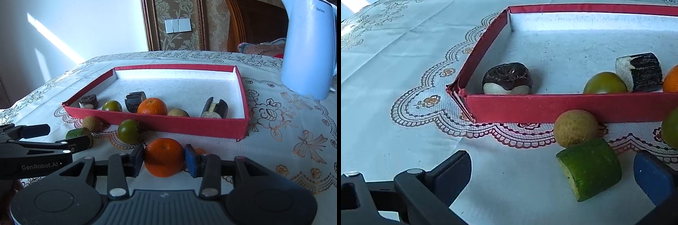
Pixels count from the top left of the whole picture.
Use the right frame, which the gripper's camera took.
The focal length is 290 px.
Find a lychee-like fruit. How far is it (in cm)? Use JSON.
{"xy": [576, 128], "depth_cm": 18.8}
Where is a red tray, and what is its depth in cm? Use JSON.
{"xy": [633, 108], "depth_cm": 20.7}
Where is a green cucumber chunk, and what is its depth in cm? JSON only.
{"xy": [590, 169], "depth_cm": 15.4}
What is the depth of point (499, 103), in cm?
20.9
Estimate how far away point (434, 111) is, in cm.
23.9
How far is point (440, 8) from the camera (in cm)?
50.5
